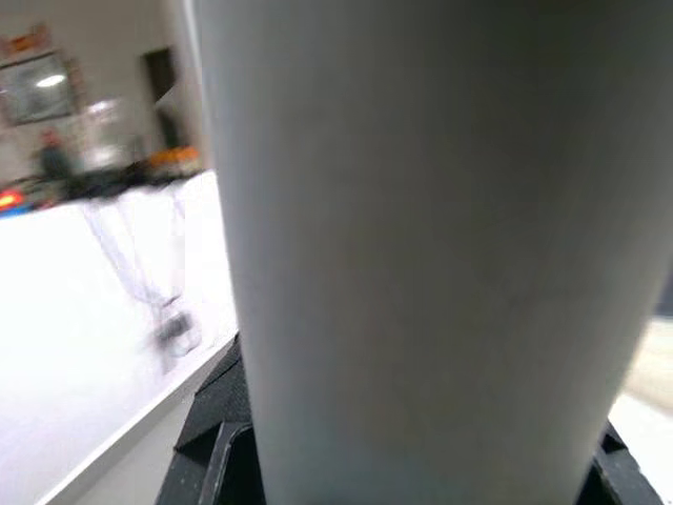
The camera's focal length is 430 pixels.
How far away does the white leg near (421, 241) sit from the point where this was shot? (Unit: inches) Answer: 2 in
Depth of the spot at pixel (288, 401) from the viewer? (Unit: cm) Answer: 6 cm
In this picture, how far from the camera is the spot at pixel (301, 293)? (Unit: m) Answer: 0.05 m
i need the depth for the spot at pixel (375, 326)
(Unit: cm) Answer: 5 cm
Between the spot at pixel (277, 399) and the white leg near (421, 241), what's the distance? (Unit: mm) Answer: 32 mm
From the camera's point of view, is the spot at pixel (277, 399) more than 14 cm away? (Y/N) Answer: N
